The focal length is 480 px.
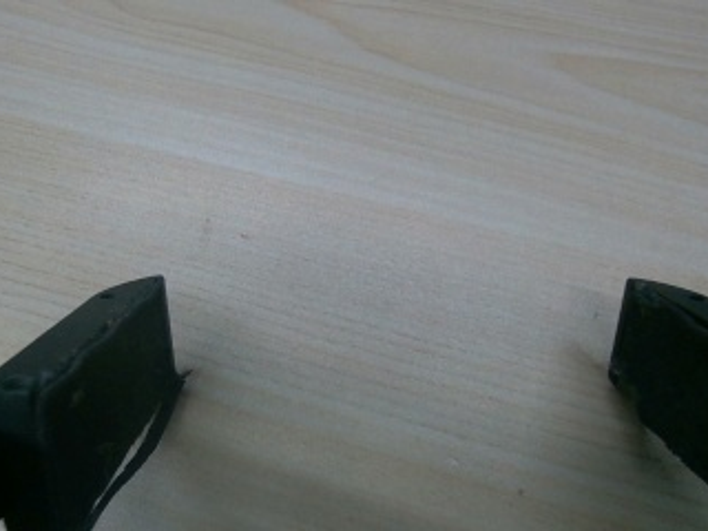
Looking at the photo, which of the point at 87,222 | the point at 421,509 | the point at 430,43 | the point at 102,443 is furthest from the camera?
the point at 430,43

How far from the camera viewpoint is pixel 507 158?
0.126m

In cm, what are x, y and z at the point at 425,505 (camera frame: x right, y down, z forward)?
(1.3, 4.4, 8.8)

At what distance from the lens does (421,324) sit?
10.4 centimetres

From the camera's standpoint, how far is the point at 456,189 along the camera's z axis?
0.397 ft

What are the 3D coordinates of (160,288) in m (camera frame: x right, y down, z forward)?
(-0.031, 0.004, 0.077)

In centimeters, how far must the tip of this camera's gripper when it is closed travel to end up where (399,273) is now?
0.6

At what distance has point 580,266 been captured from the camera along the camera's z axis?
11.1 centimetres

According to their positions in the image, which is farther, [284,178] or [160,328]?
[284,178]

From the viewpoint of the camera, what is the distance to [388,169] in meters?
0.123

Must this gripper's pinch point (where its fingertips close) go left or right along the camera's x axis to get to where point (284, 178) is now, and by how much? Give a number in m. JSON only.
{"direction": "left", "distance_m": 0.025}

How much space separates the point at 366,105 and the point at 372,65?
0.016 m

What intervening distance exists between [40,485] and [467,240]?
0.302 feet

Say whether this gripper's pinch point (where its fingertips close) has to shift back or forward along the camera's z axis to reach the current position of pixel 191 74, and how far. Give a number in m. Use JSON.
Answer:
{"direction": "forward", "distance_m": 0.026}

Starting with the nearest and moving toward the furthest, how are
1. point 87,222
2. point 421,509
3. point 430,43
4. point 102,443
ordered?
point 102,443, point 421,509, point 87,222, point 430,43

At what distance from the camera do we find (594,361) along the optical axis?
3.98 inches

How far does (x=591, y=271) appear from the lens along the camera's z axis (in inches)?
4.36

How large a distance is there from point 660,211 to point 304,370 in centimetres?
9.5

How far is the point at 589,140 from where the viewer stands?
0.424 feet

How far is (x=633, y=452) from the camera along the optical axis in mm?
93

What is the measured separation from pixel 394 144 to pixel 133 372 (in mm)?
86

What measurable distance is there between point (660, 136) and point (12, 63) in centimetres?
18.6

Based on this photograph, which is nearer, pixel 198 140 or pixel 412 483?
pixel 412 483

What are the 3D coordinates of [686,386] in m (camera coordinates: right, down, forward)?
(0.049, 0.018, 0.071)

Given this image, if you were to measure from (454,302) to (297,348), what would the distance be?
36mm

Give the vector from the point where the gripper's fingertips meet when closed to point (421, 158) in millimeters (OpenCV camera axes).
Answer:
(10, -34, 13)

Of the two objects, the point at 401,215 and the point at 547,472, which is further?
the point at 401,215
